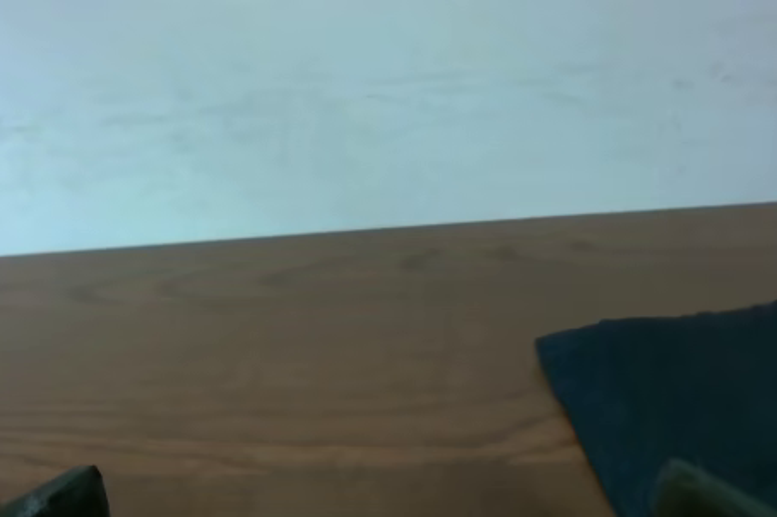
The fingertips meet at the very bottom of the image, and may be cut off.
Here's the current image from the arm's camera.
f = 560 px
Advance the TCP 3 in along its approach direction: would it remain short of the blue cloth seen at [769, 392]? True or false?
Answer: True
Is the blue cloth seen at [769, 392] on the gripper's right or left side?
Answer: Right
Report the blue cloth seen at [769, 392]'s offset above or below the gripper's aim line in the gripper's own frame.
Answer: 4.3 in down
